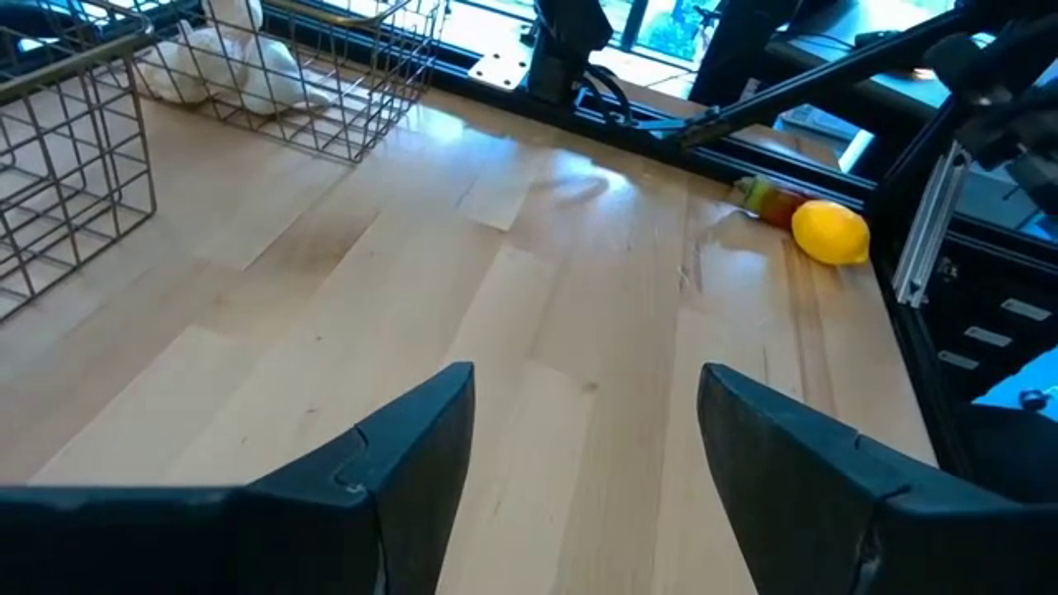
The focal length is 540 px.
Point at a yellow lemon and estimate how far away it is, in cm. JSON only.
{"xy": [832, 233], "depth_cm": 46.1}
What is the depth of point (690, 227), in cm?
47.8
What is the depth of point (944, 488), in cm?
6.1
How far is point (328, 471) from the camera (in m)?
0.06
